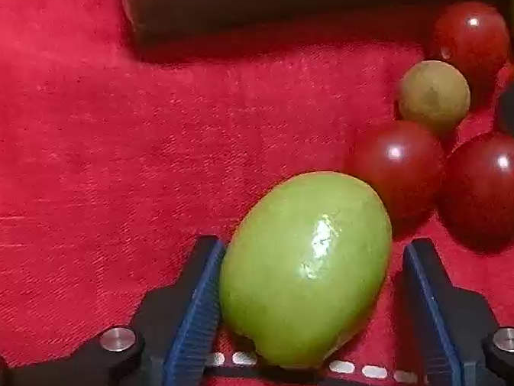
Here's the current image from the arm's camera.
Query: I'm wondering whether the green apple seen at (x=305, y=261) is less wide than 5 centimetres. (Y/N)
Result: Y
